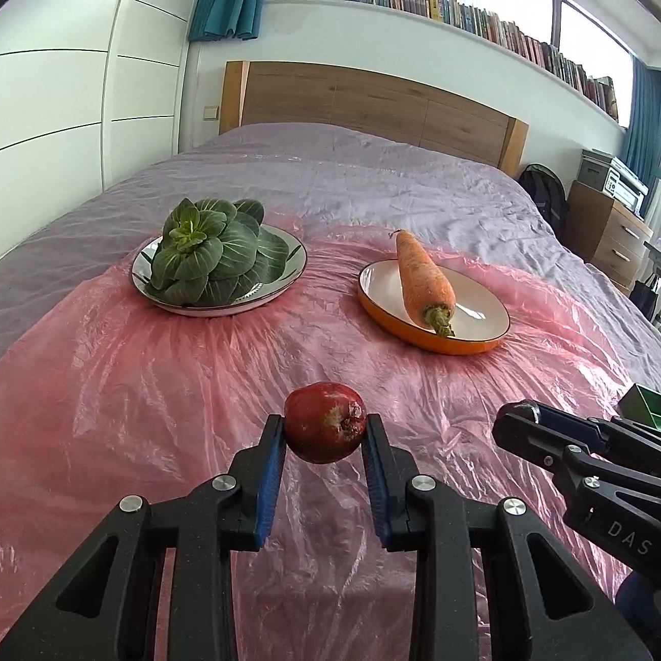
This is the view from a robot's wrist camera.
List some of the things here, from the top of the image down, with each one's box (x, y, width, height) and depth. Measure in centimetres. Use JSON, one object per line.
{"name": "black backpack", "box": [518, 164, 49, 79], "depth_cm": 117.8}
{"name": "green leafy vegetable", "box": [145, 198, 149, 109], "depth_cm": 23.2}
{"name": "white plate", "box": [132, 224, 175, 94], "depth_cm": 31.2}
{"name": "orange carrot", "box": [396, 230, 60, 107], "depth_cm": 26.2}
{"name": "orange plate", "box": [358, 260, 152, 95], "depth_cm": 30.2}

